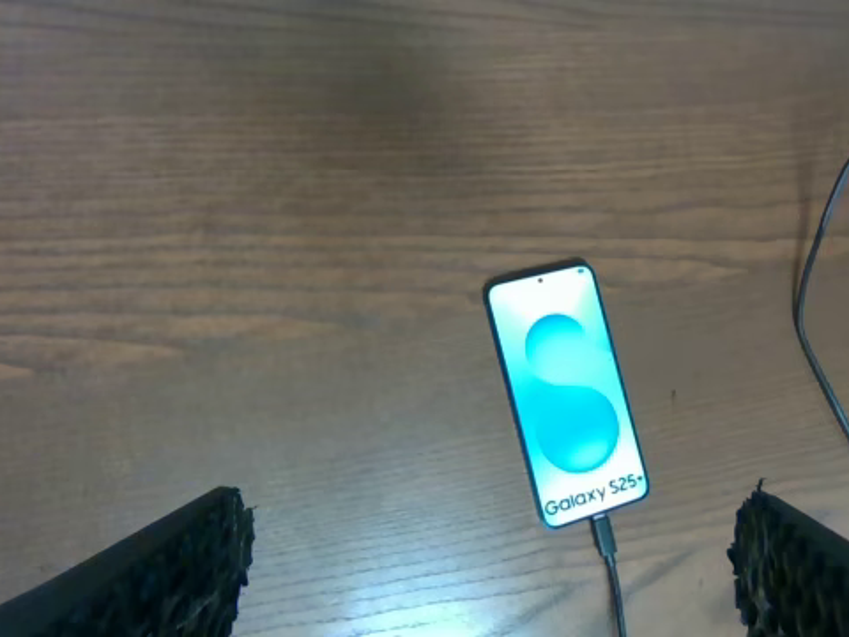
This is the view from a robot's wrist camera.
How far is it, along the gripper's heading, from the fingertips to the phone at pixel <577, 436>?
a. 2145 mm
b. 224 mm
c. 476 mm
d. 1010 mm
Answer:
b
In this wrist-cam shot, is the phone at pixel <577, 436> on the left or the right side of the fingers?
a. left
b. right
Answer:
b
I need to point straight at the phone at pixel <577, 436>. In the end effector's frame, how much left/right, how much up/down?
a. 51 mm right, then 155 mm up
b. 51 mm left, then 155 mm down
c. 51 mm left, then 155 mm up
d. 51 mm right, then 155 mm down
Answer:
d
